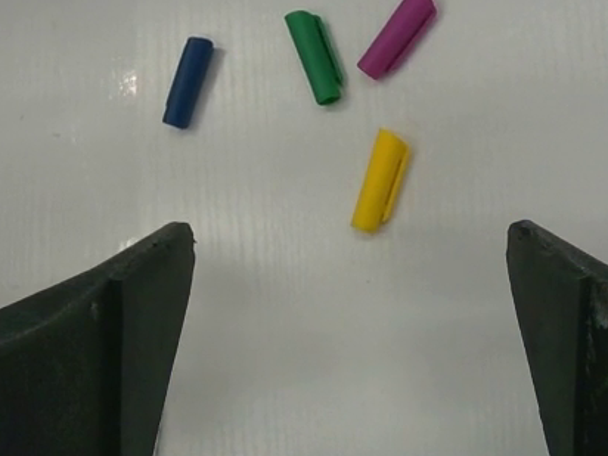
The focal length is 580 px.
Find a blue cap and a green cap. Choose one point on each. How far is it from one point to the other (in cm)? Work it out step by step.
Blue cap: pixel (198, 53), depth ≈ 25.8 cm
Green cap: pixel (309, 33), depth ≈ 24.5 cm
Offset in the image plane ≈ 5.1 cm
Depth offset = 25.8 − 24.5 = 1.3 cm
Straight-line distance = √(offset in the image plane² + depth offset²) = √(5.1² + 1.3²) = 5.3 cm
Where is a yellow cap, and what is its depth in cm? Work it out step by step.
Location: (391, 154)
Edge pixels: (367, 230), (396, 136)
Apparent size = √((396 − 367)² + (230 − 136)²) = 98 px
True size ≈ 4.0 cm
Distance from the camera = focal length × true size ÷ apparent size = 580 × 4.0 ÷ 98 = 23.7 cm
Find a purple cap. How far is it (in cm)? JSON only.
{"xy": [410, 18], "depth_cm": 23.6}
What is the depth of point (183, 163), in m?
0.26
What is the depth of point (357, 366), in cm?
23.5
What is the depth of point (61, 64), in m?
0.29
